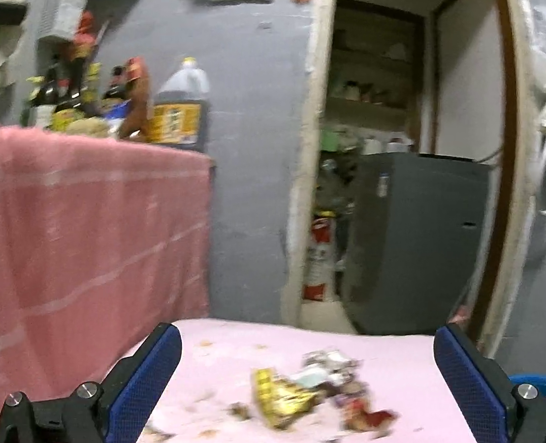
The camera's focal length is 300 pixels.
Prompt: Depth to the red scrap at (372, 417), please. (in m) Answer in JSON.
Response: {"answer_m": 0.214}

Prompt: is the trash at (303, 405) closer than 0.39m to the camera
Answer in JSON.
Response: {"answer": true}

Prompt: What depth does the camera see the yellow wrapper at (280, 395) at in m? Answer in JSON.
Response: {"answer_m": 0.252}

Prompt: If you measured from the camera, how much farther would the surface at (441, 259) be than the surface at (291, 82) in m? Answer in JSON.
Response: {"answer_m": 0.416}

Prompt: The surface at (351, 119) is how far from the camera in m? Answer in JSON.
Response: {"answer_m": 1.948}

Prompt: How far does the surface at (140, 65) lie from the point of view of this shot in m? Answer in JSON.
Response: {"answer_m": 0.677}

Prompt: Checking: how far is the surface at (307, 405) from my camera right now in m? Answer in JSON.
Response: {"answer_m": 0.242}

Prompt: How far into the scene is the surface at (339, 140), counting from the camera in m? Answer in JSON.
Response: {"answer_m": 1.863}

